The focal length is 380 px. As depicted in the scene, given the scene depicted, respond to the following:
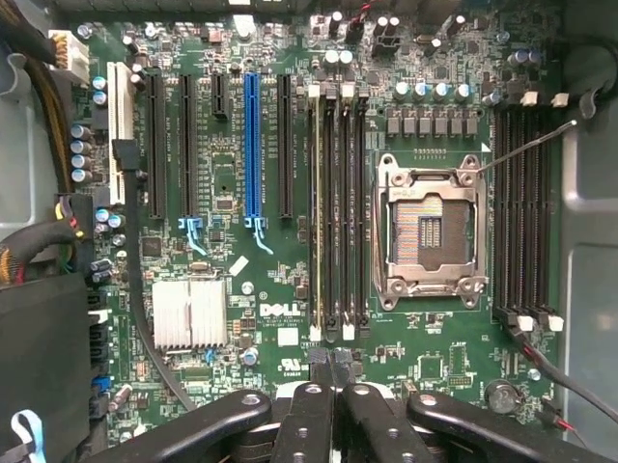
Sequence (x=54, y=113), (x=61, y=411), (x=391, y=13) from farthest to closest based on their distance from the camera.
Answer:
1. (x=391, y=13)
2. (x=54, y=113)
3. (x=61, y=411)

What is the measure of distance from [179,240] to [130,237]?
0.029 m

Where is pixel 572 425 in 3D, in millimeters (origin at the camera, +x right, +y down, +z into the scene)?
(177, 127, 252)

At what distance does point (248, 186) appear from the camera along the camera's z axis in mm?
237

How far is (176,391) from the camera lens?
0.237 metres

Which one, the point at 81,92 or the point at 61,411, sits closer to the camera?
the point at 61,411

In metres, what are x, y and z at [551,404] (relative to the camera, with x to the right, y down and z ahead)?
(0.169, 0.116, 0.260)

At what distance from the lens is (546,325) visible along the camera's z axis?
0.258 metres

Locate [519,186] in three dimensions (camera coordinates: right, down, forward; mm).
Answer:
(141, -33, 251)

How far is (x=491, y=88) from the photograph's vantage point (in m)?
0.251

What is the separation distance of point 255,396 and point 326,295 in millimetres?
152

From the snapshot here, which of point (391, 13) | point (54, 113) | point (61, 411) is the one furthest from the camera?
point (391, 13)

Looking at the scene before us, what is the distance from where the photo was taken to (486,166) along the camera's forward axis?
0.241 m

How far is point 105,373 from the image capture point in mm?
247

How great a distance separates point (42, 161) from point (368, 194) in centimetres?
20.0

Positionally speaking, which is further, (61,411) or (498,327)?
(498,327)

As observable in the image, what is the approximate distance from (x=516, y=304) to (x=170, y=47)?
0.282 metres

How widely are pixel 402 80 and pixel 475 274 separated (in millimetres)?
138

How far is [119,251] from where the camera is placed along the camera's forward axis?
24.5 cm

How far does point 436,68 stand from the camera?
248mm

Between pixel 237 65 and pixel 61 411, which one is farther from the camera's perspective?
pixel 237 65

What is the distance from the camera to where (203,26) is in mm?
241

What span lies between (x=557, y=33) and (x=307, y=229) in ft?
0.702
